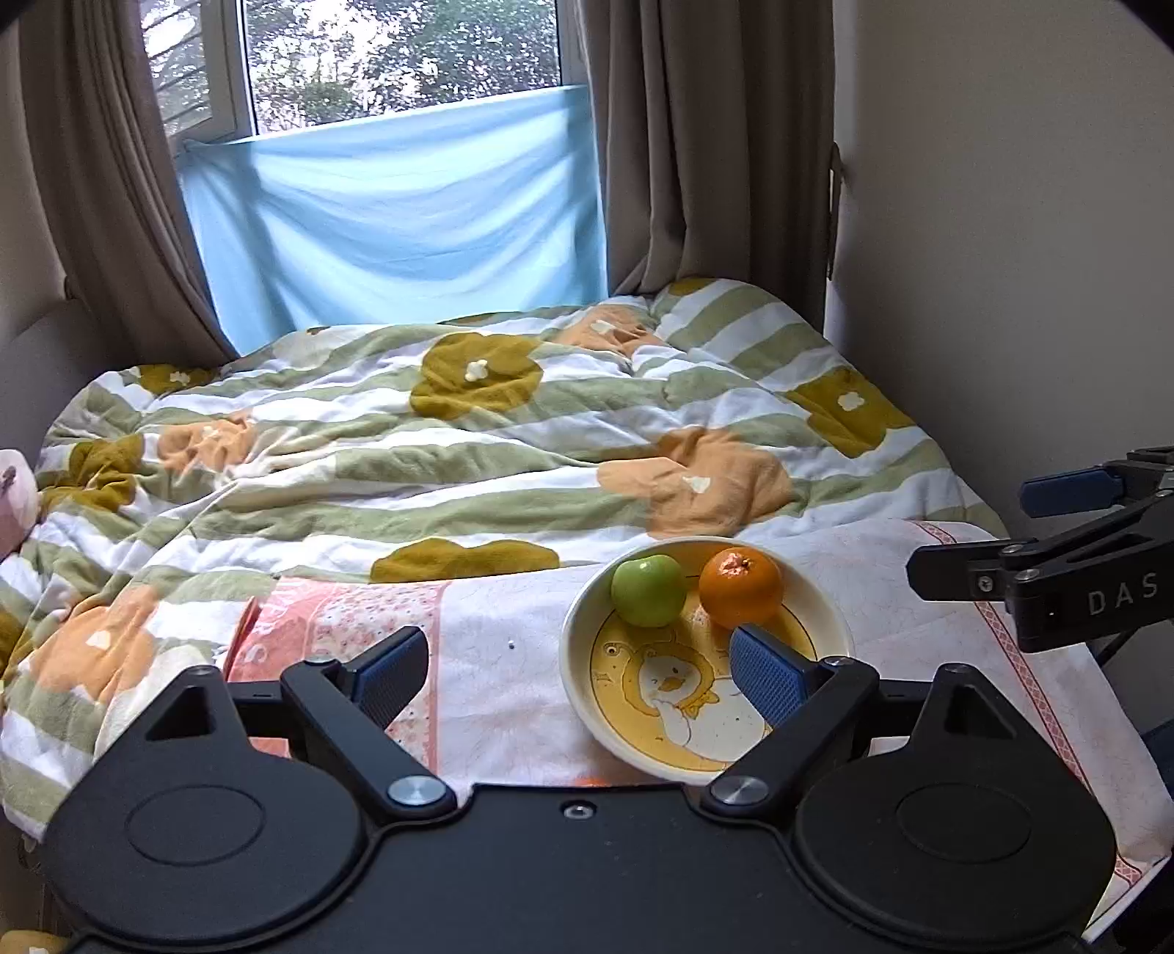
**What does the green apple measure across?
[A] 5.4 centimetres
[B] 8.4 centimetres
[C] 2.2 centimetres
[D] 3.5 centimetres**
A

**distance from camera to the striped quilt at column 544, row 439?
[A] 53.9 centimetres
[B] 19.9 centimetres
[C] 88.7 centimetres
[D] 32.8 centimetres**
C

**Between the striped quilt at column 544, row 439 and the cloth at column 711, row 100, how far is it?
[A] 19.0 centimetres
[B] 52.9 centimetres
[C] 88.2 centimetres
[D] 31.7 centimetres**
C

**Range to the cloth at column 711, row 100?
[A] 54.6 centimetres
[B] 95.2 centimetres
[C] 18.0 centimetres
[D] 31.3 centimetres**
B

